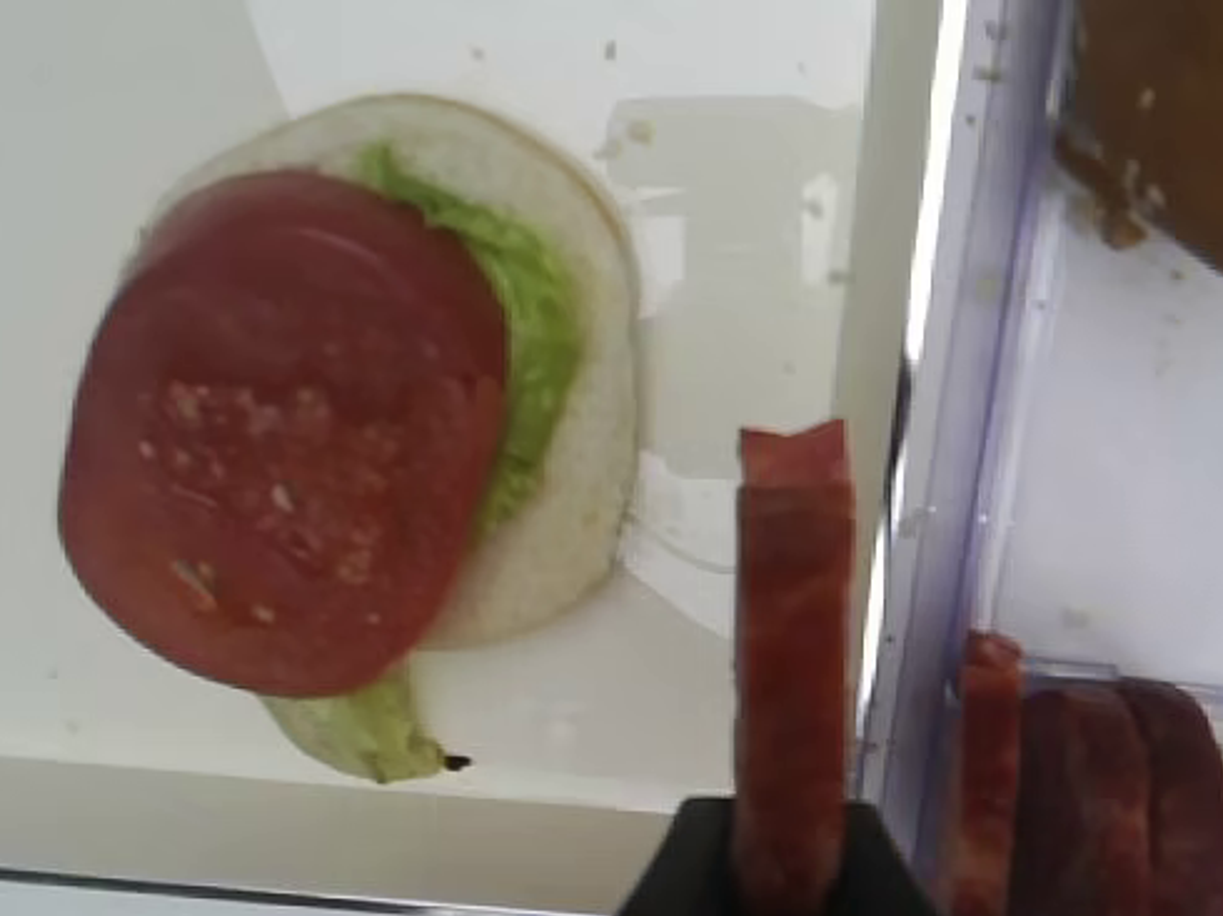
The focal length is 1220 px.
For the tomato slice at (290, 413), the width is 60 millimeters.
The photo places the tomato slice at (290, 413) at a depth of 186 millimeters.
